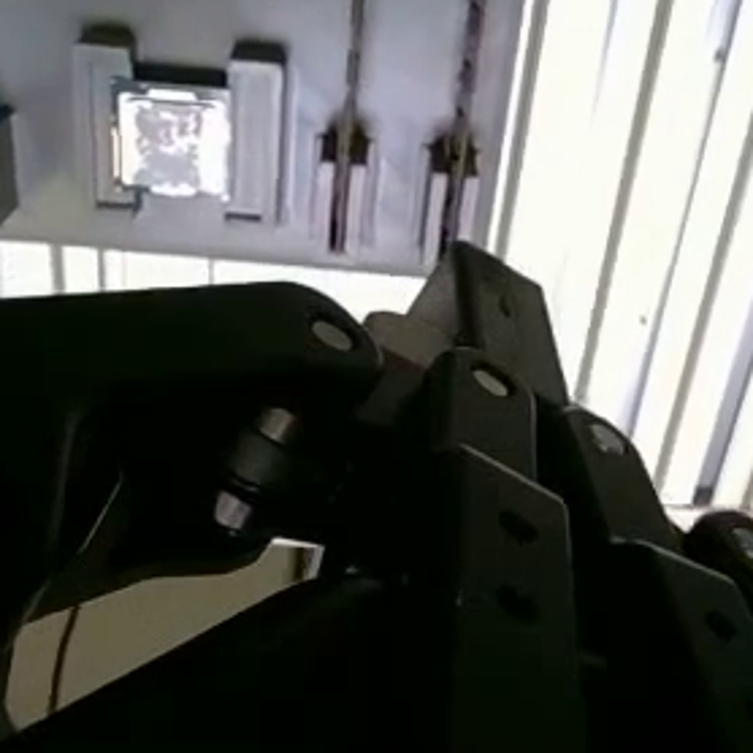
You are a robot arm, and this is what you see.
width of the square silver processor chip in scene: 3.7 centimeters
